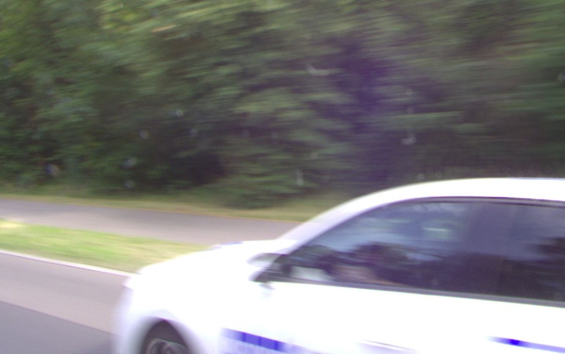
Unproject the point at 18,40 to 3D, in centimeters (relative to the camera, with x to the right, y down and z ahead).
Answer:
(-1290, -659, 2809)

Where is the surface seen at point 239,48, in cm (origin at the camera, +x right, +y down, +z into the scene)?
(-105, -319, 1364)

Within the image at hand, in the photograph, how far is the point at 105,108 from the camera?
22.0 m

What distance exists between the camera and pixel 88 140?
23.2 metres

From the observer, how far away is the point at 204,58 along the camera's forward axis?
44.9ft

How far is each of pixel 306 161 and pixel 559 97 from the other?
23.4 feet

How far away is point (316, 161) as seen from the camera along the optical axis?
14444 mm

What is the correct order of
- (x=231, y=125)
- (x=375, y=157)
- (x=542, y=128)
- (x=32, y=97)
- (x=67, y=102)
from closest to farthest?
(x=542, y=128) → (x=231, y=125) → (x=375, y=157) → (x=67, y=102) → (x=32, y=97)

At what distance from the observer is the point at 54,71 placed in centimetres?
2306

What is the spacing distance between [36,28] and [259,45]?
557 inches

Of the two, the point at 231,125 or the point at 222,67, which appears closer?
the point at 222,67

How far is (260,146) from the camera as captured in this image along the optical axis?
14081mm

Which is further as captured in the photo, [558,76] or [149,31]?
[149,31]

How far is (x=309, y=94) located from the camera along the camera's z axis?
14369 millimetres

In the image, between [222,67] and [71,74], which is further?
[71,74]

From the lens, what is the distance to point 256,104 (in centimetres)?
1343

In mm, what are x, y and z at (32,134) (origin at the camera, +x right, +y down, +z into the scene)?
(-11414, -1947, 26313)

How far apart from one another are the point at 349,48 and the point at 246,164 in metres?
11.3

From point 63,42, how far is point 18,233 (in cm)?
1330

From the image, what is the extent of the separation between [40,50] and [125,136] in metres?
5.23

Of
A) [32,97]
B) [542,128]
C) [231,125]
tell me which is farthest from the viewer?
[32,97]

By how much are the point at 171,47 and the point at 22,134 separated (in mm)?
15496

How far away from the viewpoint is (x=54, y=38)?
77.1 feet
